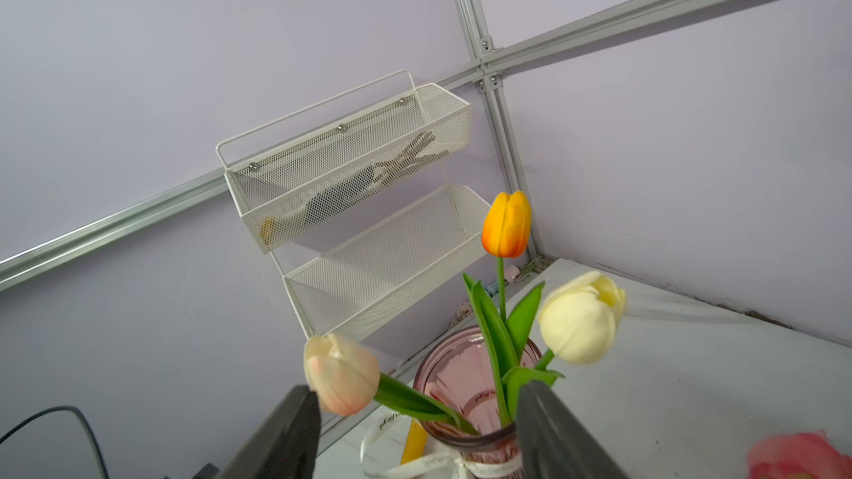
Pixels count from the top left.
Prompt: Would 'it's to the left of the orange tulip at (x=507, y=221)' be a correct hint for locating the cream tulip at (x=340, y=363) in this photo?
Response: yes

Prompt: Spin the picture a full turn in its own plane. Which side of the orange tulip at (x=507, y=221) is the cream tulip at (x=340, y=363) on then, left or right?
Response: left

